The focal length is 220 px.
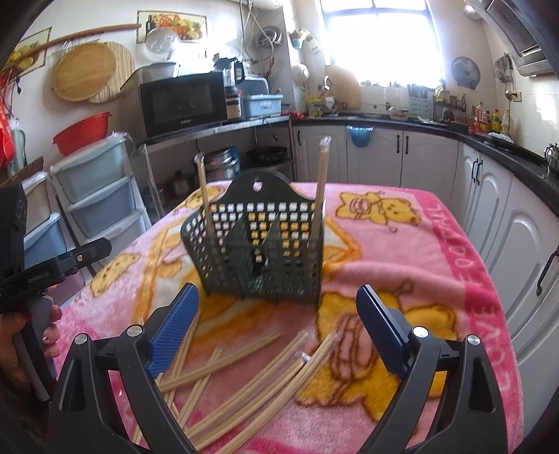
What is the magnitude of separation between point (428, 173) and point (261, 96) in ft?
4.088

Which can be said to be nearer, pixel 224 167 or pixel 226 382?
pixel 226 382

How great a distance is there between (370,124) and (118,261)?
151.5 cm

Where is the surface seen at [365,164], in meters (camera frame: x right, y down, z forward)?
(0.633, -0.466, 1.391)

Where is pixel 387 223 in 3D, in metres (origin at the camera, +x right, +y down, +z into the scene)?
(0.238, -0.014, 0.418)

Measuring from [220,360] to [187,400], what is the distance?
0.065m

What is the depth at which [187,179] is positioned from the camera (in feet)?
3.695

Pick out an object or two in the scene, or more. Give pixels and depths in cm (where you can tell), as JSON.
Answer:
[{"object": "microwave", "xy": [185, 101], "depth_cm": 74.2}, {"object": "pink bear blanket", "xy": [402, 251], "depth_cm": 33.4}, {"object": "dark grey perforated utensil caddy", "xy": [259, 251]}]

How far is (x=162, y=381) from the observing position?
0.174 m

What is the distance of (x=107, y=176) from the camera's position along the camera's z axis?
2.020 ft

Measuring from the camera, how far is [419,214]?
432 millimetres

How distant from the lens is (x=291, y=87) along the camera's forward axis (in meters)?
1.604

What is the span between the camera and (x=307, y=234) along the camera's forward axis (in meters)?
0.295

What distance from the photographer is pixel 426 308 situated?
0.225 m

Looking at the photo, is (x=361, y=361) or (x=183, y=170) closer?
(x=361, y=361)

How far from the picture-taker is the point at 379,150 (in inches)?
50.25

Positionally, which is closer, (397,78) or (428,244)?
(428,244)

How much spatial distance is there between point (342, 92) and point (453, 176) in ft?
3.979
